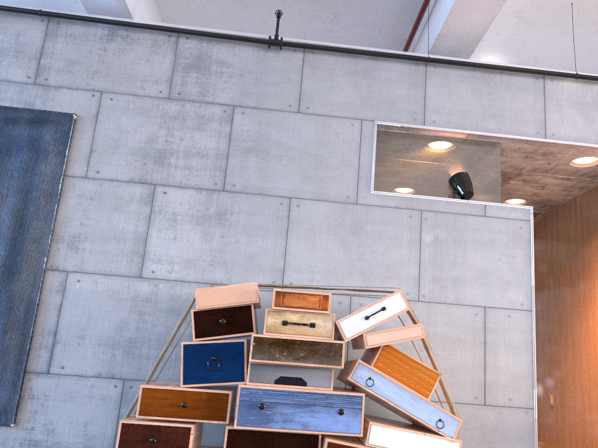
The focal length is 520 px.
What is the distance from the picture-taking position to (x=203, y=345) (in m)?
2.93

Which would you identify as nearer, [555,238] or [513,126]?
[513,126]

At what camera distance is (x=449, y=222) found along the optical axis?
395 cm

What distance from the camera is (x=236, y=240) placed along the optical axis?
377 cm

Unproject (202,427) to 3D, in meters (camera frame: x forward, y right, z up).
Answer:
(3.24, -0.74, -1.20)

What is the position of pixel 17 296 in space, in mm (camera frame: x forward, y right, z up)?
(3512, -2063, -417)

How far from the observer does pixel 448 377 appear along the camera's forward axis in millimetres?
3685

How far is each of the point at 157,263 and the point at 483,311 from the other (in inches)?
94.3

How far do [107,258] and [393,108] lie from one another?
8.03 feet

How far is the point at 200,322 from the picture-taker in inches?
117

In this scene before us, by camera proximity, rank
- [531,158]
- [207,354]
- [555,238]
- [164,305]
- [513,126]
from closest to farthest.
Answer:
1. [207,354]
2. [164,305]
3. [513,126]
4. [531,158]
5. [555,238]

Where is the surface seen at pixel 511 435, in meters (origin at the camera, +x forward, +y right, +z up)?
(3.63, 1.34, -1.41)

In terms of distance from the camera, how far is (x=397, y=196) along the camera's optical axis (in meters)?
3.96

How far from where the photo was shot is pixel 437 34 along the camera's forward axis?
4.16m

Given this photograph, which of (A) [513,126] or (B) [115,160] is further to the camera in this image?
(A) [513,126]

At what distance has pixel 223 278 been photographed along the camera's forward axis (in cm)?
370

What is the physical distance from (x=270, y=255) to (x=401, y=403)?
1.44 metres

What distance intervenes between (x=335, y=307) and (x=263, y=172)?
1142 mm

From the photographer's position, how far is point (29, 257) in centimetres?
358

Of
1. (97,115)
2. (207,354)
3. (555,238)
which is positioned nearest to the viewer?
(207,354)

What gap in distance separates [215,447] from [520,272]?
2492mm

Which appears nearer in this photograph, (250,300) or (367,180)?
(250,300)

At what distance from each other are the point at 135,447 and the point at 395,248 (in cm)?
216
